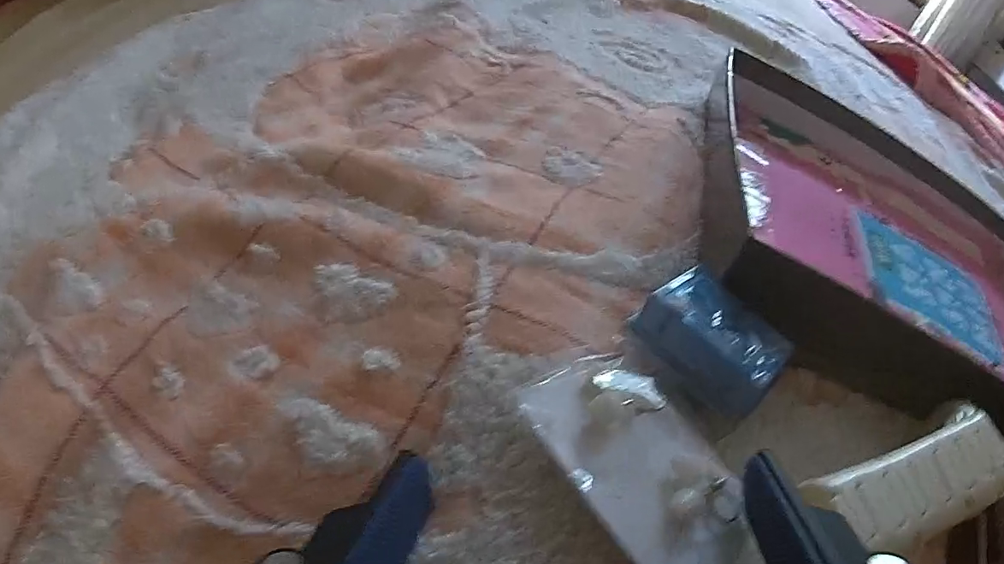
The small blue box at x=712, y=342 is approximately 4.2 cm in width.
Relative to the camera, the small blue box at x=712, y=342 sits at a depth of 13.9 cm.
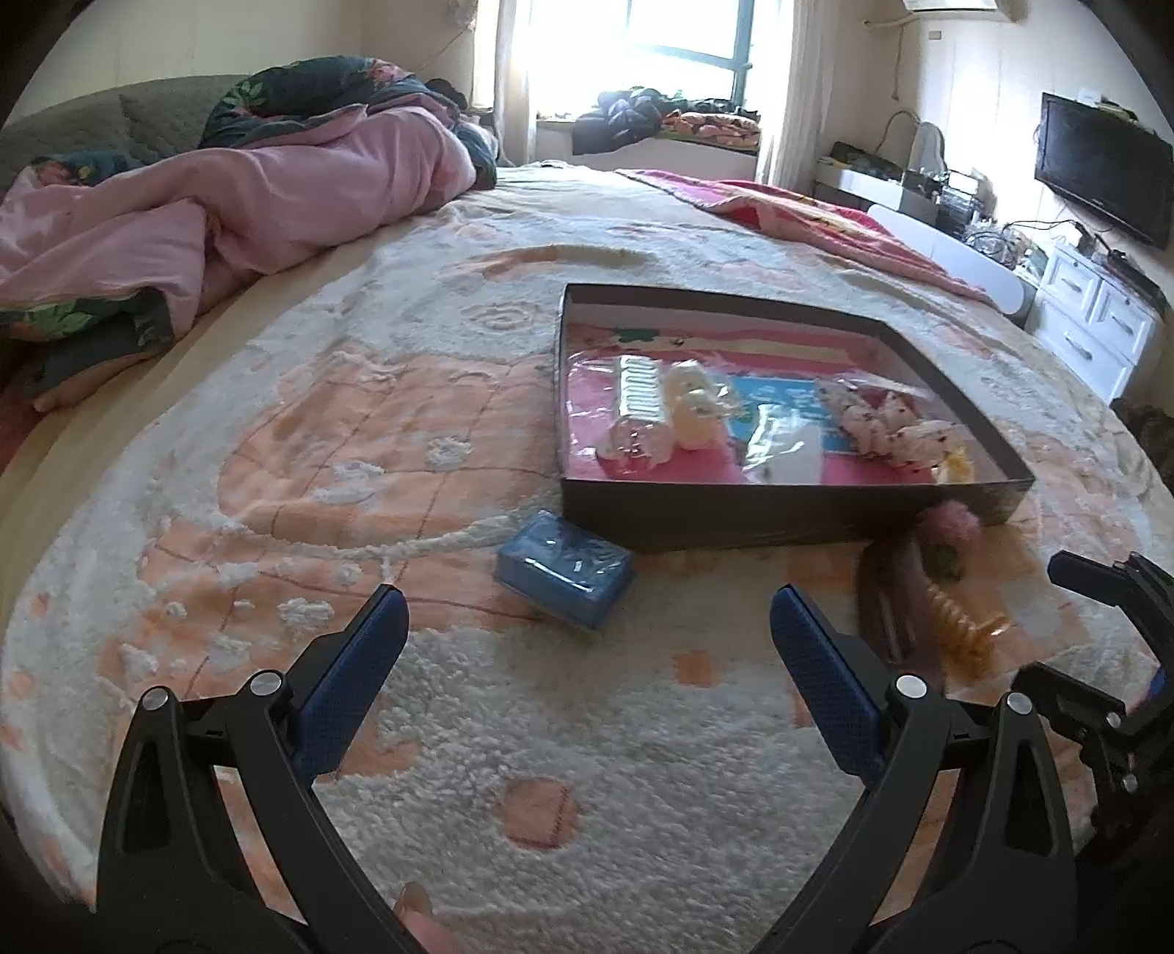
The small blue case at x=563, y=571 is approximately 4.3 cm in width.
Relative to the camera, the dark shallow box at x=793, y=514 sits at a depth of 17.5 cm.
